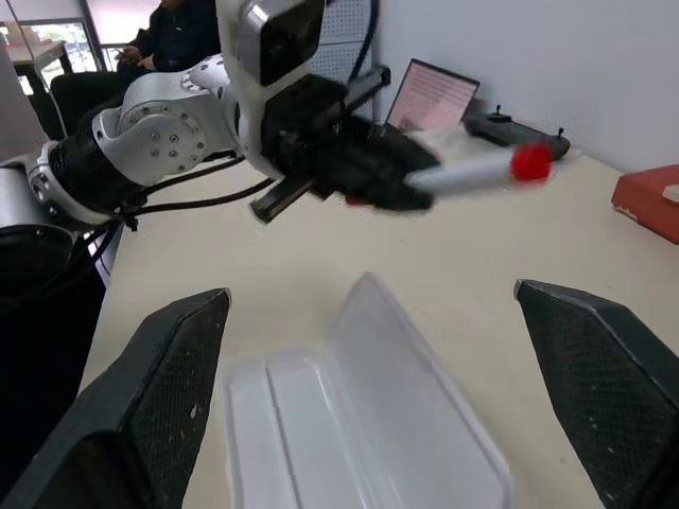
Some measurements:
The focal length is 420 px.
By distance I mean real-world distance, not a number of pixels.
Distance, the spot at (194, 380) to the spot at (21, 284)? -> ~28.8 centimetres.
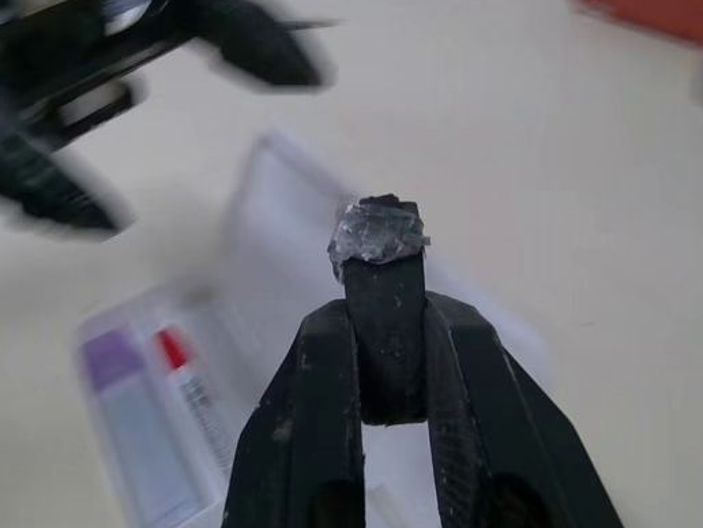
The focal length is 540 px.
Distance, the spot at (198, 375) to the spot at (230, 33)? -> ~16.5 centimetres.
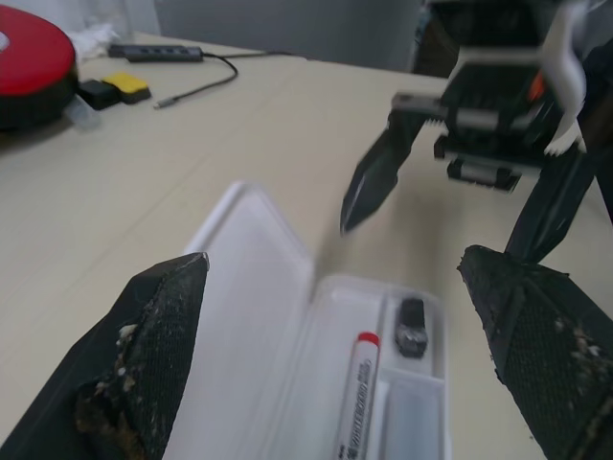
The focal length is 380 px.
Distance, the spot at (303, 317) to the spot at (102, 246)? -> ~17.9 centimetres.
